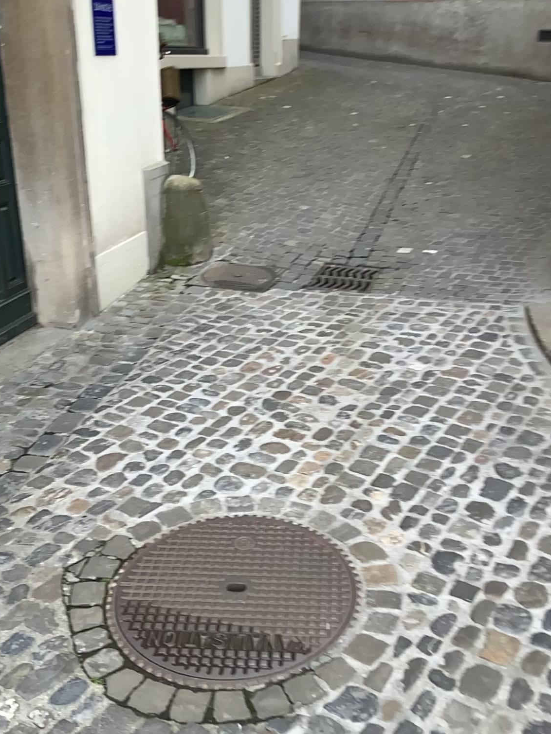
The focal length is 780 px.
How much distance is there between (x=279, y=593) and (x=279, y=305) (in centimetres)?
249

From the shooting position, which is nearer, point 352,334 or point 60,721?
point 60,721

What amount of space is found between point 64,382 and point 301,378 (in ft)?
3.55

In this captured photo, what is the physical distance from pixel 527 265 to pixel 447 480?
260 cm

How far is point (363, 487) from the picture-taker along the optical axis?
2712 mm

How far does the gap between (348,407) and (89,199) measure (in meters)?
1.90

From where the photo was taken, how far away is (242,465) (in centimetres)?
287

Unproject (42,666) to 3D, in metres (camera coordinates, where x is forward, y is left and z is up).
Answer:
(1.97, 0.59, -0.76)

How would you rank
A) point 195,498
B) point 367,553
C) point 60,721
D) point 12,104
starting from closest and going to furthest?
point 60,721 < point 367,553 < point 195,498 < point 12,104

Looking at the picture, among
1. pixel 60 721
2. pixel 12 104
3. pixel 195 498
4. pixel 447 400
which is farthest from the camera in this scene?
pixel 12 104

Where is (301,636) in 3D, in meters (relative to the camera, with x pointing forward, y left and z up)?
(2.06, -0.07, -0.72)

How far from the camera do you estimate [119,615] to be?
2.14m

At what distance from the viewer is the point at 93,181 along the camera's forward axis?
4.23 m

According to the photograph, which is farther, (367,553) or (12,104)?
(12,104)

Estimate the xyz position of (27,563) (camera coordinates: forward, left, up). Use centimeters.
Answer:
(234, 74, -59)

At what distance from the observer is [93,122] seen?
413 centimetres

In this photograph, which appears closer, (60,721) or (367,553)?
(60,721)

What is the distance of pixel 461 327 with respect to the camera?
4.07m

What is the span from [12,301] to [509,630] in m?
2.91

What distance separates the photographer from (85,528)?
2.52 metres

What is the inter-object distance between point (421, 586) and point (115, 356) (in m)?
2.13

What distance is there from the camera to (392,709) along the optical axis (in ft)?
5.96

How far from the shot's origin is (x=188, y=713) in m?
1.84
